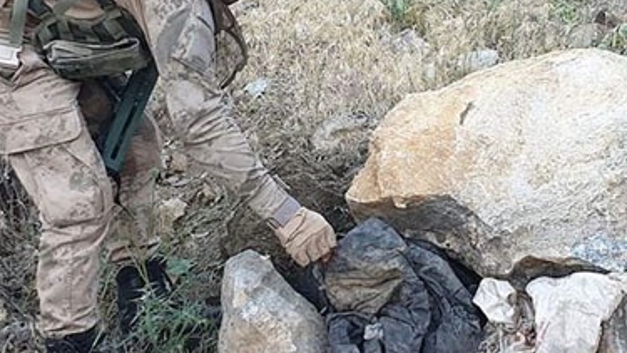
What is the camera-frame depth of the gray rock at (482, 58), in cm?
477.3
